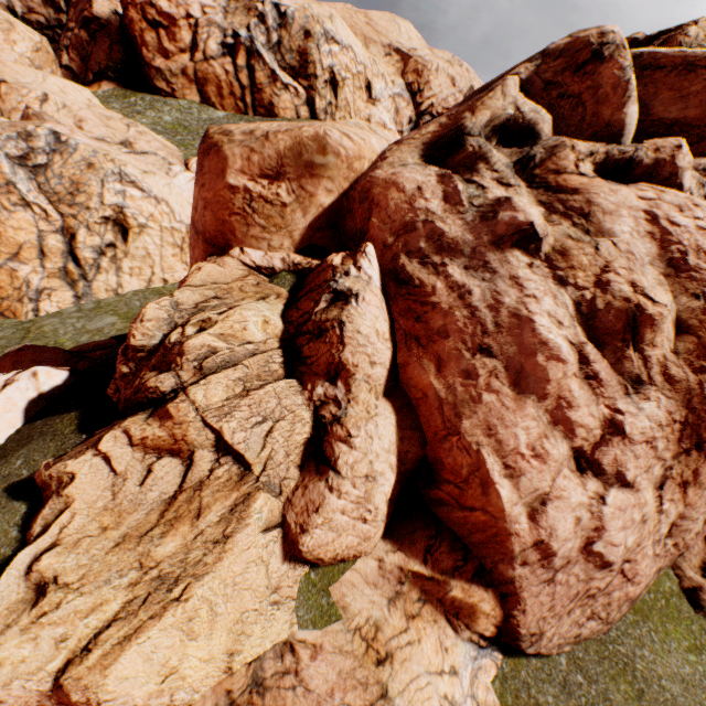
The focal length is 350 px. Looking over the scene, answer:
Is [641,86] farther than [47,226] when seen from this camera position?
No

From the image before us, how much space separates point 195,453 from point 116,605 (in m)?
2.08

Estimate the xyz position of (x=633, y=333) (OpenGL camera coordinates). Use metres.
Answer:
(4.32, 0.30, -5.43)

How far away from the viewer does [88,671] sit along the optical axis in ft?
13.6

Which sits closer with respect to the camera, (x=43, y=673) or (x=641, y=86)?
(x=43, y=673)

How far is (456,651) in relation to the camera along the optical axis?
5.11 meters

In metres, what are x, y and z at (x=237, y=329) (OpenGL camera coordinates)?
(-2.00, 0.41, -6.11)

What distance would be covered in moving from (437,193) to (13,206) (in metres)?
19.8

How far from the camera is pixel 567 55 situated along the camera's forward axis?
25.7 feet

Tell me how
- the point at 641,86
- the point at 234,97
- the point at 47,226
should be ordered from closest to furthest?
the point at 641,86
the point at 47,226
the point at 234,97

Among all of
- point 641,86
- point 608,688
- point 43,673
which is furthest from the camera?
point 641,86

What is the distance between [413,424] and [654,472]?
361cm

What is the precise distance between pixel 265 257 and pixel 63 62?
7007 centimetres

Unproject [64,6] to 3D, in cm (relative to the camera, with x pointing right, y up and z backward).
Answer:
(-4436, 5335, -5428)

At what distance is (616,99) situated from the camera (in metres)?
7.65

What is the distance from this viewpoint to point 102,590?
4.72 m

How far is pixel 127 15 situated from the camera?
150 feet

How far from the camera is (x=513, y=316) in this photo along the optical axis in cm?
568

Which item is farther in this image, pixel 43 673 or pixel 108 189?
pixel 108 189

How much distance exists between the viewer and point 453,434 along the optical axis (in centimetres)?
560

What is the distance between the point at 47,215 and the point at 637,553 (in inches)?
938

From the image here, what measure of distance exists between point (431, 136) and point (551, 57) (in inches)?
142

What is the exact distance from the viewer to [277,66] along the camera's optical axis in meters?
49.7
